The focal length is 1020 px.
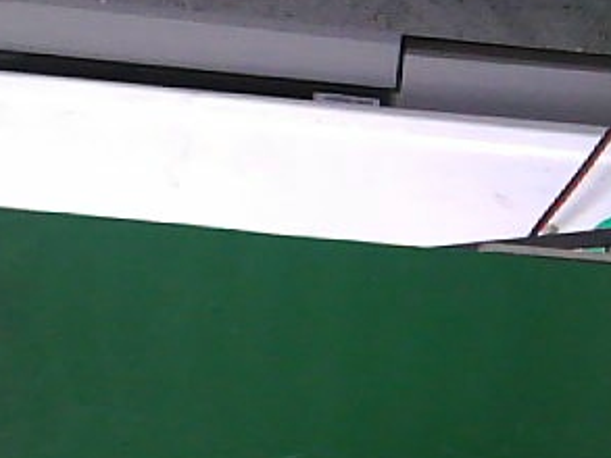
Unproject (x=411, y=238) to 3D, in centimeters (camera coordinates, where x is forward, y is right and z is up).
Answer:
(50.8, 5.3, -0.5)

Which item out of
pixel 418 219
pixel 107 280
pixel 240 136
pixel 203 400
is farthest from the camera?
pixel 240 136

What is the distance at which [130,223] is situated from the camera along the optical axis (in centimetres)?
41.0

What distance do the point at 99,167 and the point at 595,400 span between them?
0.295m

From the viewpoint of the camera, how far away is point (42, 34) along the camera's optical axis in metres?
0.588

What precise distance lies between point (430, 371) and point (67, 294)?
0.137 metres

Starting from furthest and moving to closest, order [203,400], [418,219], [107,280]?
[418,219], [107,280], [203,400]

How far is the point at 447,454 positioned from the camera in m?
0.335

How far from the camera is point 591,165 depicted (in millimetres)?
521

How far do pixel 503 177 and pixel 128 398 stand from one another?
0.269 m

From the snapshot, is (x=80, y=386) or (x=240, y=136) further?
(x=240, y=136)

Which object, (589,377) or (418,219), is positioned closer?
(589,377)

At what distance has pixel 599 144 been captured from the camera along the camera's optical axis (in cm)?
52.7

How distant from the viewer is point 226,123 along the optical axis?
0.570m

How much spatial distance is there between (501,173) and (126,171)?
0.197m

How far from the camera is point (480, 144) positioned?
563mm

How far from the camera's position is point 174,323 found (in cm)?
37.4

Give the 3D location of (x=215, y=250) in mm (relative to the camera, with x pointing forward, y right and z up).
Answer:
(402, -35, -9)

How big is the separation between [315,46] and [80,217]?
0.691ft

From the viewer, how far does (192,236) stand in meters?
0.407

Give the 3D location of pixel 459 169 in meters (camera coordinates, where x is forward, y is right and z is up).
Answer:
(0.548, 0.082, 0.032)

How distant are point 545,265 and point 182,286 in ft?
0.462

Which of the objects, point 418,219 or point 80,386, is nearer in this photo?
point 80,386
